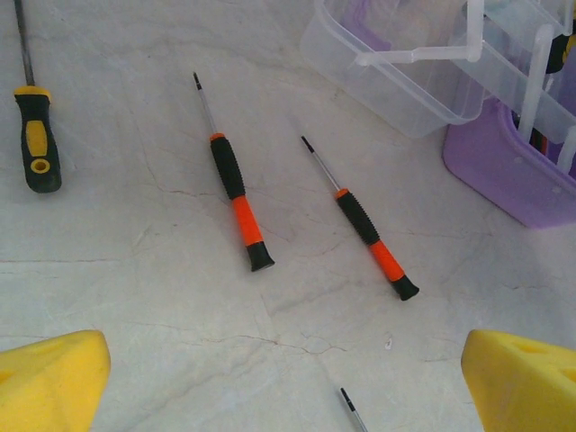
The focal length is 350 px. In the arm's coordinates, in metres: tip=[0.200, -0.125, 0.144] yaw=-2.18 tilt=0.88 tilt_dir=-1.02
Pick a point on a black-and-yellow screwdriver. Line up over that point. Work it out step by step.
Black-and-yellow screwdriver: at (40, 159)
Where the gripper would land: (188, 345)
Offset right in the picture ≈ -0.086 m
Offset up in the picture ≈ 0.092 m
Picture right, in the arm's axes = (cos(yaw), sin(yaw)) = (cos(-2.18), sin(-2.18)) = (-0.572, -0.820)
Picture up, in the arm's axes = (-sin(yaw), cos(yaw)) = (0.820, -0.572)
Move = offset right * picture right + offset up * picture up = -0.086 * (-0.572, -0.820) + 0.092 * (0.820, -0.572) = (0.125, 0.018) m
Target = tip + move = (0.200, -0.125) + (0.125, 0.018) = (0.325, -0.107) m
Length of the move = sqrt(0.125^2 + 0.018^2) = 0.126 m
Already lined up (within 0.02 m)? 0.126 >= 0.02, so no
